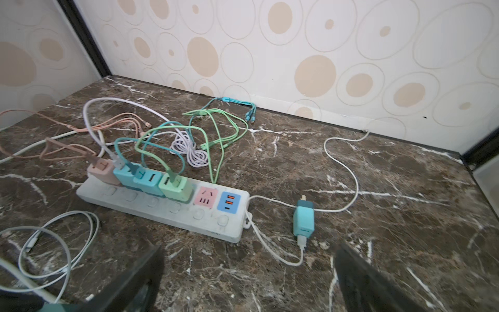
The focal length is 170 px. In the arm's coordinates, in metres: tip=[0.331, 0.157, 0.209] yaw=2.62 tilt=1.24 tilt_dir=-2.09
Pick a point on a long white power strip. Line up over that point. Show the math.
Long white power strip: pixel (212, 215)
Spot straight below the gripper: (246, 303)
Gap right in the image ≈ -0.057 m
Gap up in the image ≈ 0.102 m
Image right, in the arm's axes = (cos(yaw), sin(yaw)) = (cos(2.62), sin(2.62)) = (-0.867, 0.498)
Image up, in the arm's axes = (-sin(yaw), cos(yaw)) = (-0.498, -0.867)
Move = gap right × image right + gap up × image up = -0.057 × (-0.867, 0.498) + 0.102 × (-0.498, -0.867) = (-0.001, -0.117) m
Goal = tip + move = (0.331, 0.157) + (-0.001, -0.117) = (0.330, 0.040) m
Distance to move = √((-0.001)² + (-0.117)²) = 0.117 m
Lined up already (within 0.02 m)? 0.117 ≥ 0.02, so no
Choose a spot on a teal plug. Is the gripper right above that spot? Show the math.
Teal plug: pixel (304, 228)
Spot straight below the gripper: (246, 303)
Gap right in the image ≈ 0.088 m
Gap up in the image ≈ 0.081 m
Image right, in the arm's axes = (cos(yaw), sin(yaw)) = (cos(2.62), sin(2.62)) = (-0.867, 0.498)
Image up, in the arm's axes = (-sin(yaw), cos(yaw)) = (-0.498, -0.867)
Move = gap right × image right + gap up × image up = 0.088 × (-0.867, 0.498) + 0.081 × (-0.498, -0.867) = (-0.117, -0.026) m
Goal = tip + move = (0.331, 0.157) + (-0.117, -0.026) = (0.214, 0.131) m
Distance to move = √((-0.117)² + (-0.026)²) = 0.120 m
Lined up (within 0.02 m)? 0.120 ≥ 0.02, so no
